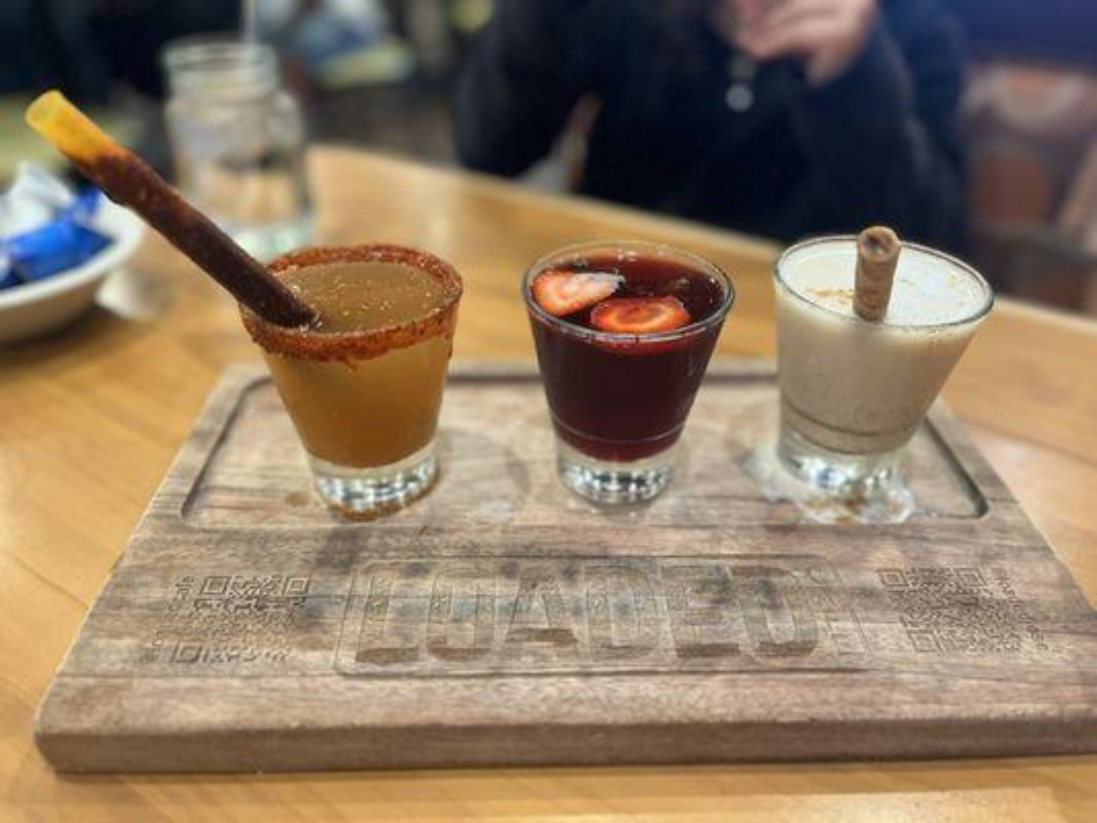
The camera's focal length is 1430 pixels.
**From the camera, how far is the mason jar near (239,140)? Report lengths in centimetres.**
roughly 73.1 centimetres

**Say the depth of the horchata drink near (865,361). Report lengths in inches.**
roughly 18.8 inches

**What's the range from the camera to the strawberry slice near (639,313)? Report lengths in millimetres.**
roughly 479 millimetres

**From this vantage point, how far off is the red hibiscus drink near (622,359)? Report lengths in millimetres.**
roughly 462 millimetres

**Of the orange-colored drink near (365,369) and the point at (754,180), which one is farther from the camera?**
the point at (754,180)

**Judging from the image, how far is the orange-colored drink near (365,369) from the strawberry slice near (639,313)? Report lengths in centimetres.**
roughly 9.3 centimetres

